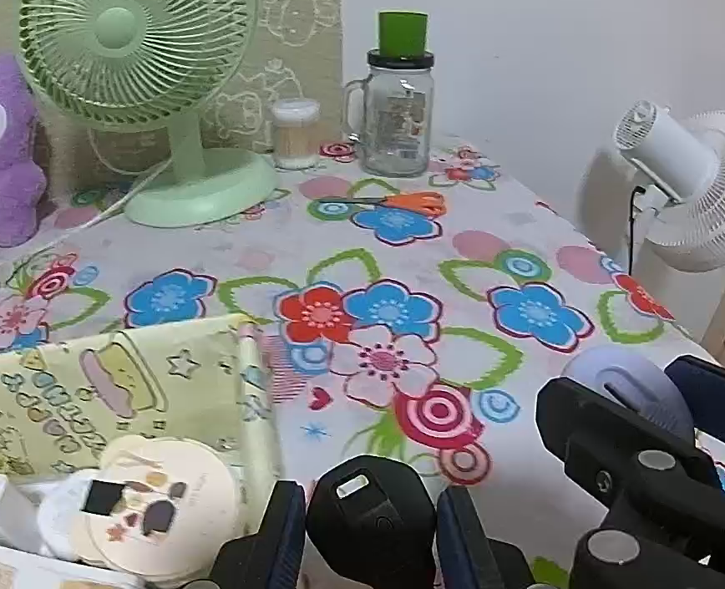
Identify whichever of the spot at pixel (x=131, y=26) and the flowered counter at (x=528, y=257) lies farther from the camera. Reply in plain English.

Between the spot at pixel (x=131, y=26) and the flowered counter at (x=528, y=257), the more distant from the lens is the flowered counter at (x=528, y=257).

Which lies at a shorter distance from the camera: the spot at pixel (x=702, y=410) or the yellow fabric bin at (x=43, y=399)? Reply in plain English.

Depth-wise, of the spot at pixel (x=702, y=410) and the yellow fabric bin at (x=43, y=399), the nearer is the spot at pixel (x=702, y=410).

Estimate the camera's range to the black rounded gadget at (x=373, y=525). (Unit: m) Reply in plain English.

From where the picture was taken, the black rounded gadget at (x=373, y=525) is about 0.110 meters away.

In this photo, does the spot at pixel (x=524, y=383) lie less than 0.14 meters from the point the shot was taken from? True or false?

false

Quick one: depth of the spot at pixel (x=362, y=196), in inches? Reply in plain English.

Relative to the camera, the spot at pixel (x=362, y=196) sits at a depth of 21.0 inches.

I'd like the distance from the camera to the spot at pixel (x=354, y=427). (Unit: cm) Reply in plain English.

Looking through the camera, the spot at pixel (x=354, y=427) is about 28.9 centimeters away.

